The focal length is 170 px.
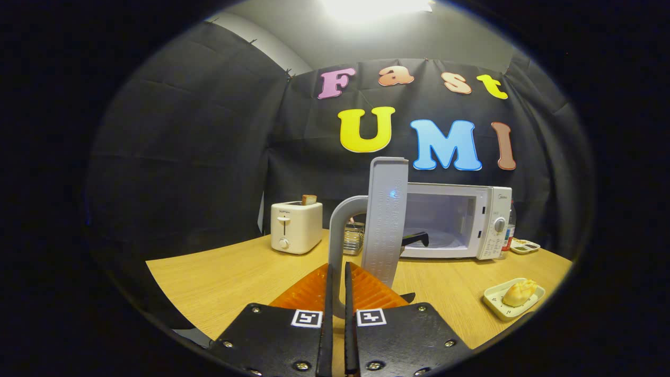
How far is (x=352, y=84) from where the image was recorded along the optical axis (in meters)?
0.945

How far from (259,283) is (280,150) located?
917 mm

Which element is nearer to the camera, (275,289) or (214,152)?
(275,289)

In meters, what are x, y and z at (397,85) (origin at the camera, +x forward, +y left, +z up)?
(0.824, -0.367, 0.720)

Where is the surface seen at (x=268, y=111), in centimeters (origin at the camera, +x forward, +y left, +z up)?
(100.2, 44.8, 60.1)

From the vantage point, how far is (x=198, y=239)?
62.6cm

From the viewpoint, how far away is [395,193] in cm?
12.4

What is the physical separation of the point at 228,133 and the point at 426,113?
3.466 feet

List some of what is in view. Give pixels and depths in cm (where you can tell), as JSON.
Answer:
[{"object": "pale rectangular dish", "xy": [496, 301]}, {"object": "white microwave", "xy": [488, 221]}, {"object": "white toaster", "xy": [296, 227], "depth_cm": 49.2}, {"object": "light wood-grain counter", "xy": [234, 274], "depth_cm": 32.3}, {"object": "bottle", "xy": [510, 227]}, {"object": "small tray", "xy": [525, 246]}]

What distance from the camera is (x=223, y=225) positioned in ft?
2.545

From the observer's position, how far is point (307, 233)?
0.513m

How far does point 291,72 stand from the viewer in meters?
1.212

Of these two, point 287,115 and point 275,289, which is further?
point 287,115

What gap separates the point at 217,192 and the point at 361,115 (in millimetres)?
904

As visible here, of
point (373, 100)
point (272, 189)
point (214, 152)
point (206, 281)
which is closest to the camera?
point (206, 281)

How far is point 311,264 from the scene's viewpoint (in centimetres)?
42.6

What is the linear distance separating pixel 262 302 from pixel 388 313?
28.8cm

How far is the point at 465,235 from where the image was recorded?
40.1 centimetres
